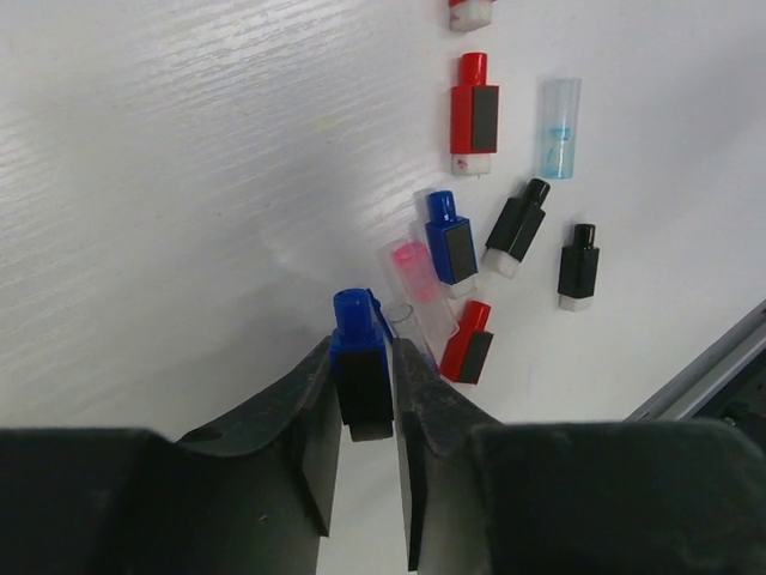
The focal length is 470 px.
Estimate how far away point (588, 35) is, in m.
0.188
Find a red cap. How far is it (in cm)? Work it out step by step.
Position in the image: (474, 60)
Edges: (472, 85), (474, 53)
Apparent span = sqrt((474 - 472)^2 + (85 - 53)^2) = 32 px
Real span ≈ 1.0 cm
Depth = focal length * real span / apparent span = 470 * 1.0 / 32 = 14.7 cm
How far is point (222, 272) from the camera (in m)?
0.143
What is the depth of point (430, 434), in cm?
7.3
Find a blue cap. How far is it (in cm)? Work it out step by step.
Position in the image: (443, 212)
Edges: (439, 192), (444, 223)
Apparent span = sqrt((444 - 439)^2 + (223 - 192)^2) = 31 px
Real span ≈ 1.1 cm
Depth = focal length * real span / apparent span = 470 * 1.1 / 31 = 16.7 cm
